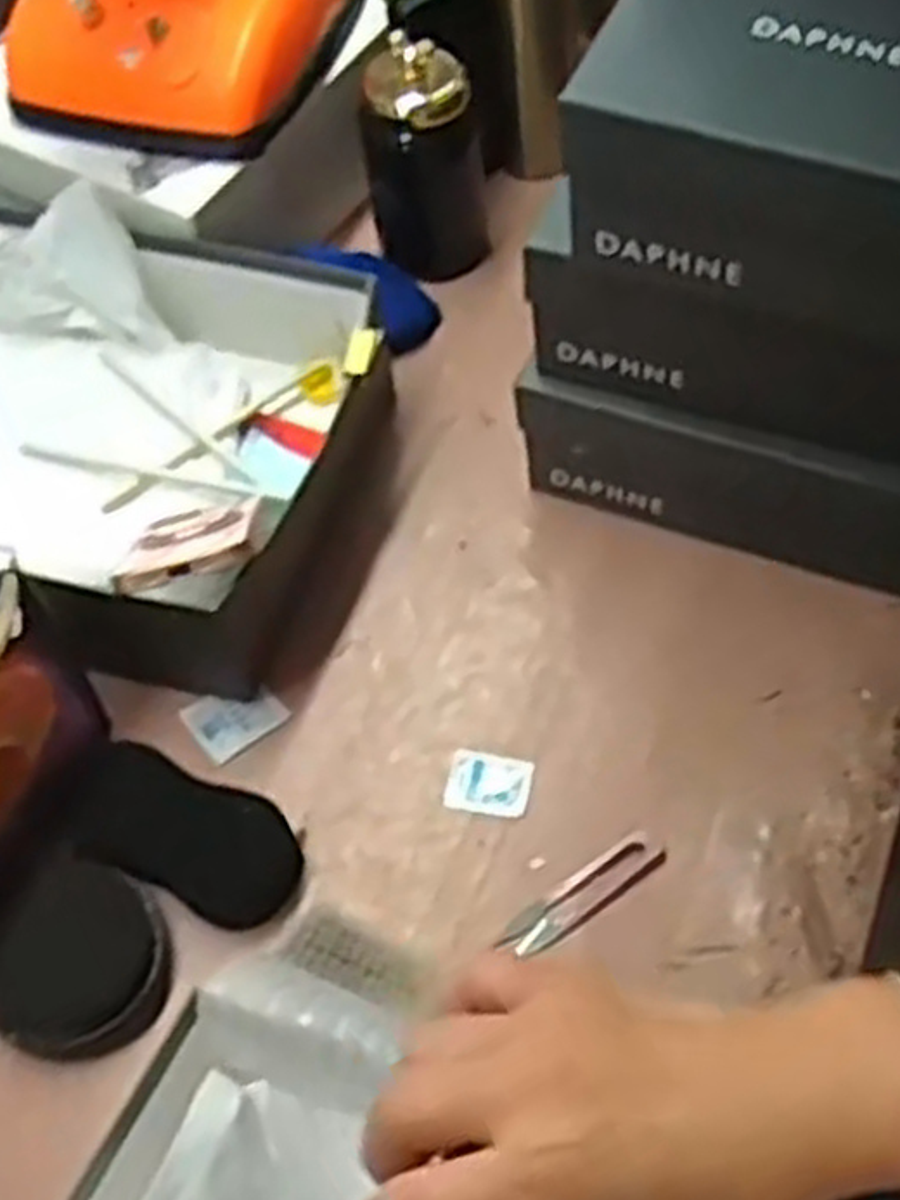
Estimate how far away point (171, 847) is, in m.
0.698
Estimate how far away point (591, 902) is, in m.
0.704
